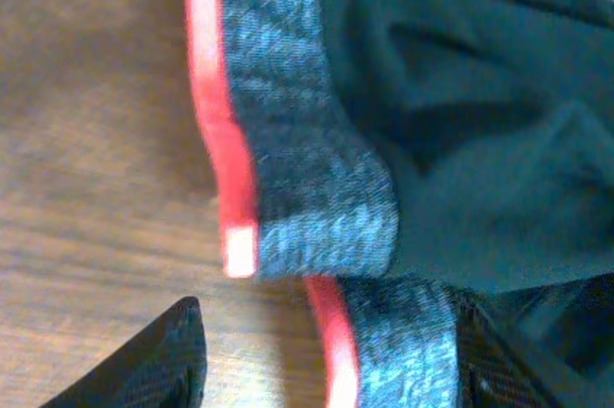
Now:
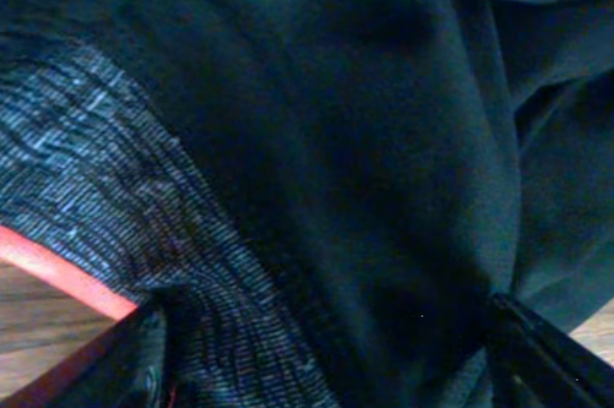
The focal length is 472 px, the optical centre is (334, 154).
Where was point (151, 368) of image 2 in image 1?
on the gripper
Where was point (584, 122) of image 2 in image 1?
out of view
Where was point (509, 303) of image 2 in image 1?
on the gripper
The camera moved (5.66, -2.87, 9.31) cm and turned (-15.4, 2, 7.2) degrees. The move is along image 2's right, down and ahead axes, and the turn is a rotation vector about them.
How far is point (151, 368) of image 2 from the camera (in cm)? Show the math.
In image 1: it moves with the camera, so can't triangulate
Estimated depth ≈ 8.3 cm
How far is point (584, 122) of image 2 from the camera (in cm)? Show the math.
In image 1: out of view, so can't triangulate
Estimated depth ≈ 17.6 cm
